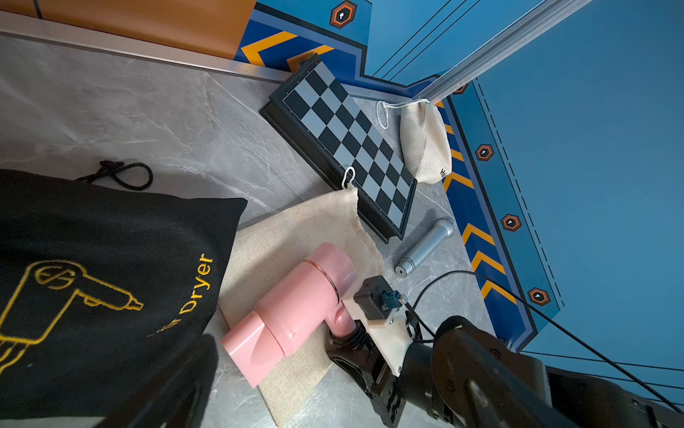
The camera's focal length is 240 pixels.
How far must the arm move sideways so the gripper is aligned with the chessboard at <319, 119>? Tell me briefly.

It's 2.5 centimeters to the left.

Need the left-right offset of the beige cloth bag at <271, 245> wrt the fingertips. Tell me briefly.

Approximately 8.4 centimeters to the left.

How far forward along the gripper's pointing direction does the beige cloth bag at <271, 245> sit relative to the gripper's fingertips? Tell me briefly.

Roughly 20.5 centimeters.

How far in front of the tool tip does the chessboard at <319, 119> sit along the tool axis, ignoring sideways offset? Tell me briefly.

Close to 34.7 centimeters.

